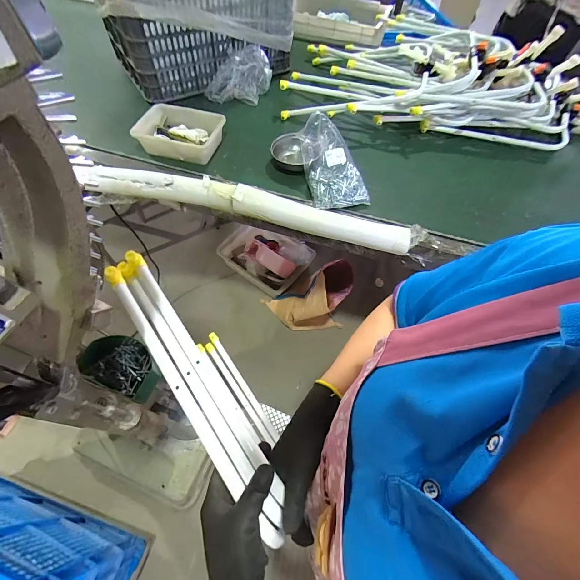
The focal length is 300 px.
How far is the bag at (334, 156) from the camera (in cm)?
84.5
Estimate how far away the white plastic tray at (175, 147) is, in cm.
90.7
